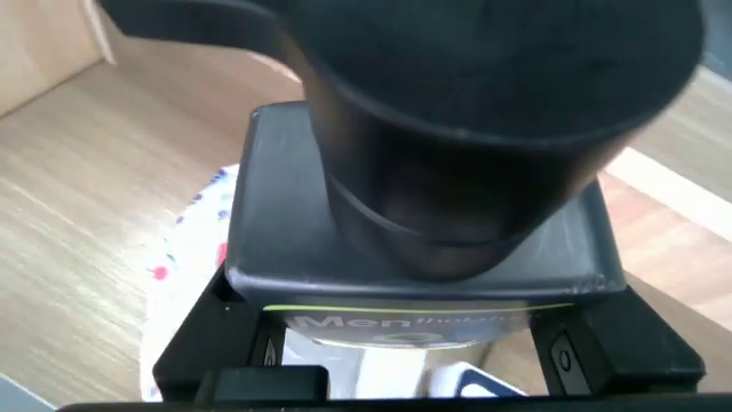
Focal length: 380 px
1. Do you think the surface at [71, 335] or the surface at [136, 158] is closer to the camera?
the surface at [71, 335]
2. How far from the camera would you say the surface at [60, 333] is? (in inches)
12.4 inches
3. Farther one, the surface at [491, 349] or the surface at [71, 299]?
the surface at [491, 349]
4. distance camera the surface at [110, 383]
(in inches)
12.1 inches
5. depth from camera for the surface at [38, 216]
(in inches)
14.0 inches
